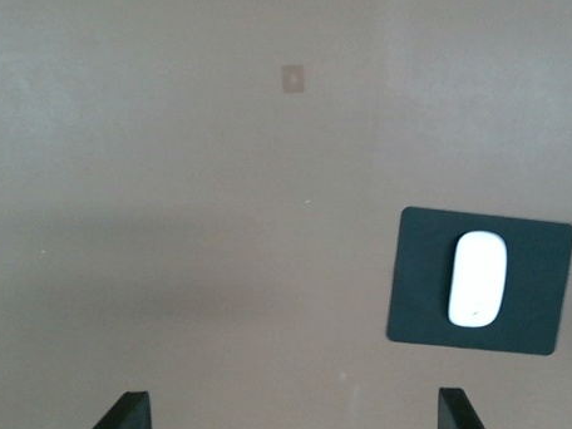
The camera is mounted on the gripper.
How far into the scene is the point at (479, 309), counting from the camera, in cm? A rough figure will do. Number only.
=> 54
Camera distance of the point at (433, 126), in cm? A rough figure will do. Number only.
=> 53
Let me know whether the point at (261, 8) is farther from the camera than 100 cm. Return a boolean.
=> False
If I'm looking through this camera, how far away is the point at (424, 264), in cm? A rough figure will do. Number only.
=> 56
